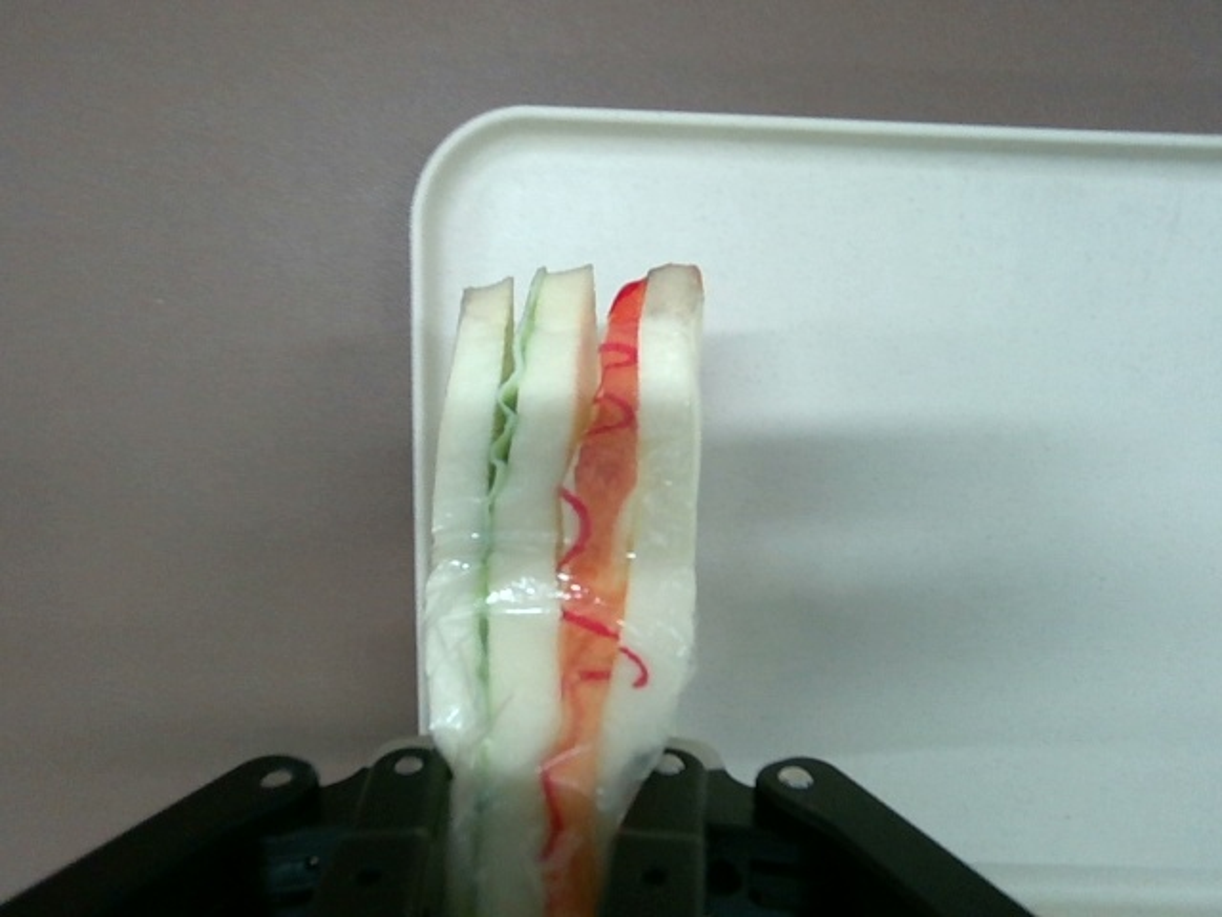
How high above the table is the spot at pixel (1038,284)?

approximately 0.0 in

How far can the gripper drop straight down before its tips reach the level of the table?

approximately 3.4 in

